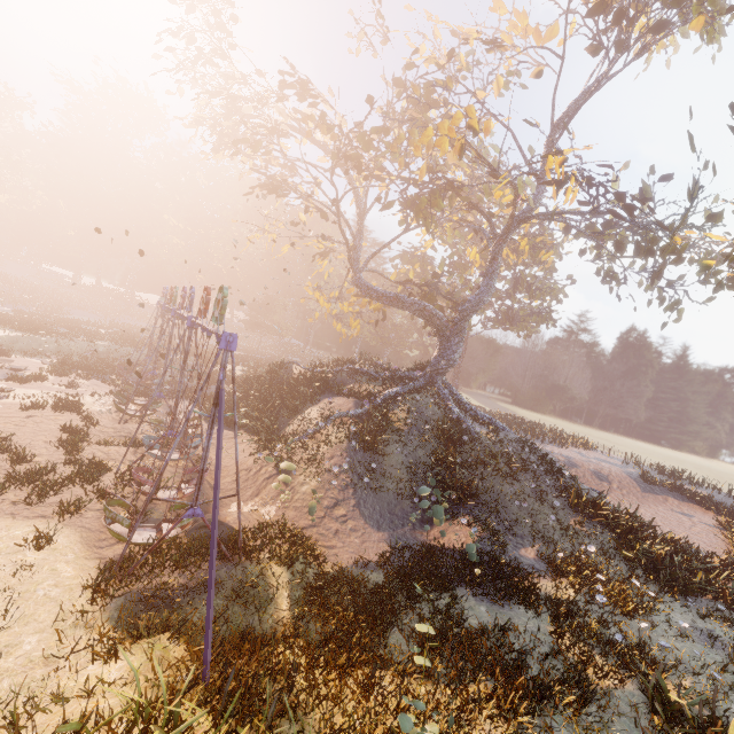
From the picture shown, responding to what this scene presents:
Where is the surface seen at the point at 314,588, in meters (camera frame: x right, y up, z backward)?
(-1.49, -6.33, -10.47)

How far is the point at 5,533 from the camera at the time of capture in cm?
927

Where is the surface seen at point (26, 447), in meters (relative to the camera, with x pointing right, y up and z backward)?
(-12.80, -3.04, -13.81)

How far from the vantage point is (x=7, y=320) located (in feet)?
108

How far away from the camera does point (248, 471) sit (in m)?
16.4

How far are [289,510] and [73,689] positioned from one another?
27.9 feet

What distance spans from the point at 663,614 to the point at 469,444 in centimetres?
906

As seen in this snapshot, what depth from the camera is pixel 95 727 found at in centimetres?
466

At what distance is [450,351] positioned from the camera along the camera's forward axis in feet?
78.2

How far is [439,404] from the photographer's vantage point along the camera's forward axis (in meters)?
21.5

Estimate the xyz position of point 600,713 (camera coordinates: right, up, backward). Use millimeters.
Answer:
(4864, -7230, -7648)

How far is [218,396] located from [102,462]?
8239 millimetres

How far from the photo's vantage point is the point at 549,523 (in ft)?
50.5

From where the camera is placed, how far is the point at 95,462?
13875 mm

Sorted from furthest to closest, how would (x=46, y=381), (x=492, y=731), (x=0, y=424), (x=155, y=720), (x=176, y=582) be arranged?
(x=46, y=381)
(x=0, y=424)
(x=176, y=582)
(x=492, y=731)
(x=155, y=720)

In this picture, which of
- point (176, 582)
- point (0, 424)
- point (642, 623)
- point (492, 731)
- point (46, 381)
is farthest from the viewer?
point (46, 381)

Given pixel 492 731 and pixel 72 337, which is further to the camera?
pixel 72 337

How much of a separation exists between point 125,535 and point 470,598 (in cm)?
1000

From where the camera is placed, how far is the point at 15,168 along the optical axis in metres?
56.5

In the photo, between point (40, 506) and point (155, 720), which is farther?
point (40, 506)

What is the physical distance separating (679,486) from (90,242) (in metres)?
87.6

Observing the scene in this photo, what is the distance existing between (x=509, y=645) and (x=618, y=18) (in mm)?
27163

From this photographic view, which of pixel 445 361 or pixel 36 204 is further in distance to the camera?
pixel 36 204
